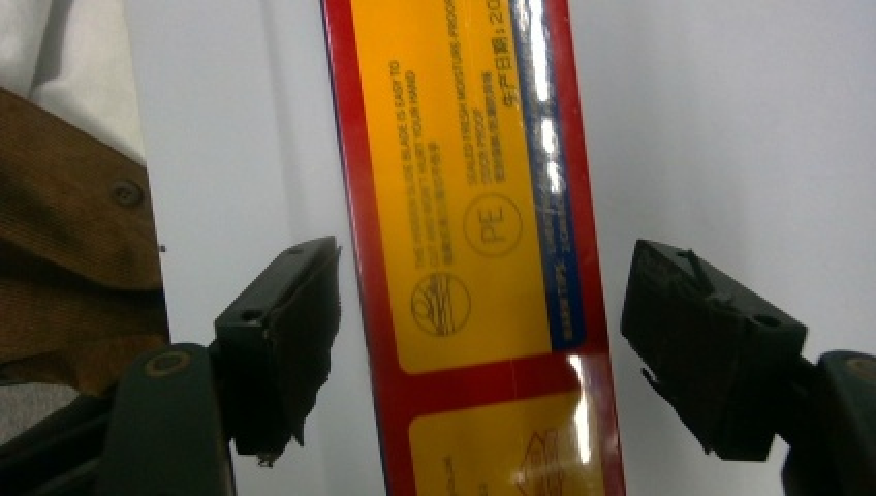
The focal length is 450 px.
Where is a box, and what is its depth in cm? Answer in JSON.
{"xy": [461, 129], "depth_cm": 9.4}
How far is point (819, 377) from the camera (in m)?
0.061
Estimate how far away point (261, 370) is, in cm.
6.5
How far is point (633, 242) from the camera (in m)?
0.154
